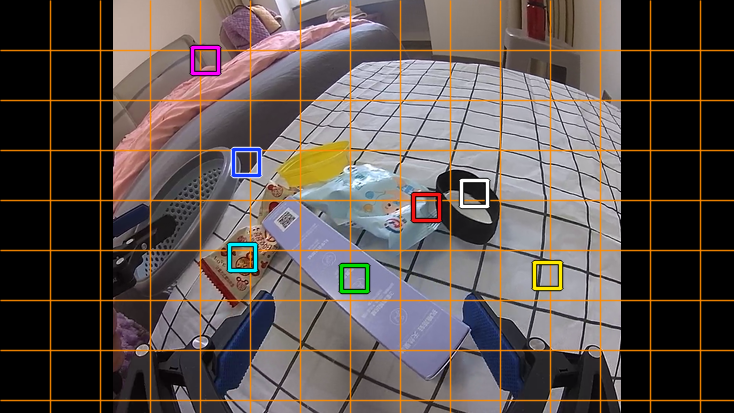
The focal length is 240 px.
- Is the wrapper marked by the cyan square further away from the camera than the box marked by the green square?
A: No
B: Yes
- B: Yes
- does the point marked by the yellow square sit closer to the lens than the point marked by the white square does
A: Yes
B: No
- A: Yes
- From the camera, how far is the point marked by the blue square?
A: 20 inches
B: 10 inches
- A: 20 inches
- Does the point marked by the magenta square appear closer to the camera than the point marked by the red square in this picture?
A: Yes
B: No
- B: No
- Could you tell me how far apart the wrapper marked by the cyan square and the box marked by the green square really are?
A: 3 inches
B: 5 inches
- B: 5 inches
